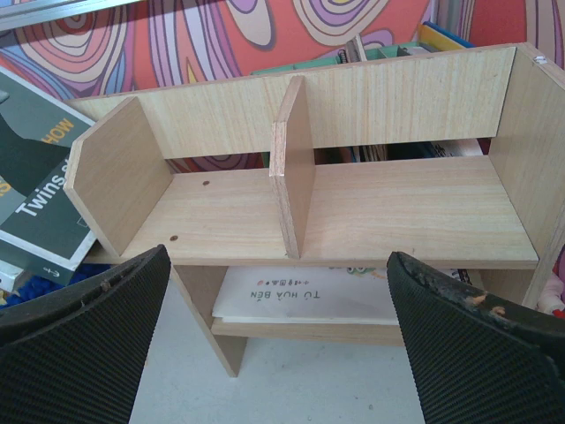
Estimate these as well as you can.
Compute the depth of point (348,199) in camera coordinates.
35.0 centimeters
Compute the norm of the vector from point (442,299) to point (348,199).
25.4 centimeters
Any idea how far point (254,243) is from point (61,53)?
57.5 centimeters
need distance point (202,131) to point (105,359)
32.9 centimeters
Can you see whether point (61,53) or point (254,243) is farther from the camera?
Point (61,53)
